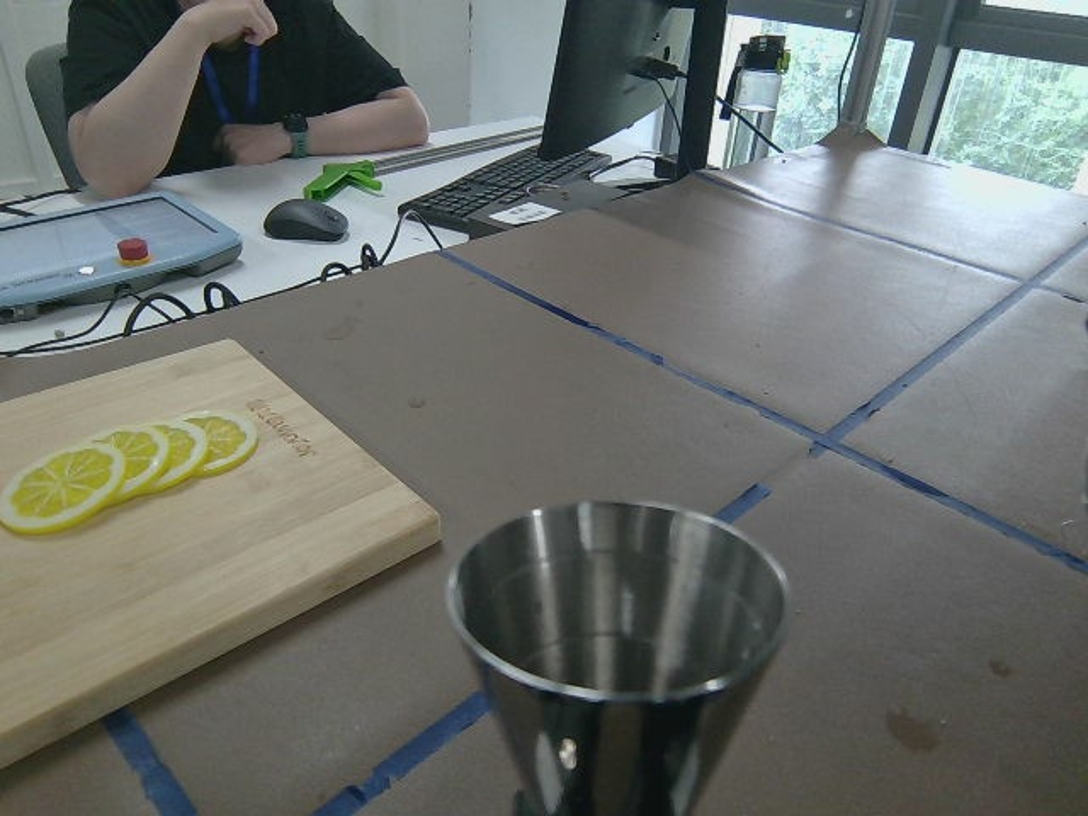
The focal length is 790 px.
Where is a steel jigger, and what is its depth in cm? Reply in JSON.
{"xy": [621, 628], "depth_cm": 13.8}
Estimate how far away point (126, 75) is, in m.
1.10
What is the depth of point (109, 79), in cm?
109.3
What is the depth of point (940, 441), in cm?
50.8
